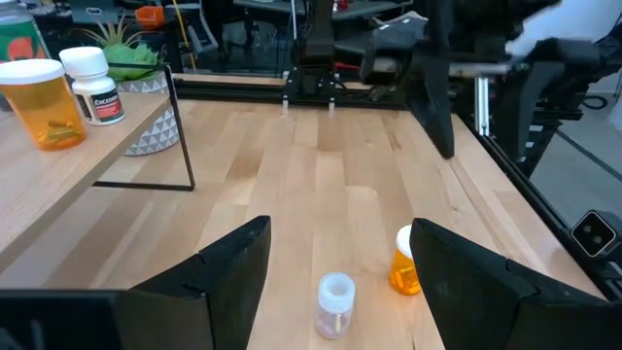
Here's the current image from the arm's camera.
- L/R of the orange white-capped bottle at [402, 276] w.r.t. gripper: right
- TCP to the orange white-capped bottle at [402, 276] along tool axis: 7 in
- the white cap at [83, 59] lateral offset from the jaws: 9 in left
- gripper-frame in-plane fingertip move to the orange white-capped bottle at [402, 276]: 3 in right and 6 in down
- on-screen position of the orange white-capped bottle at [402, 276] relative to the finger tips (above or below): below
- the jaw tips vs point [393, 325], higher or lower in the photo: higher
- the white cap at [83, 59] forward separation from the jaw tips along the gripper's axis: 8 in
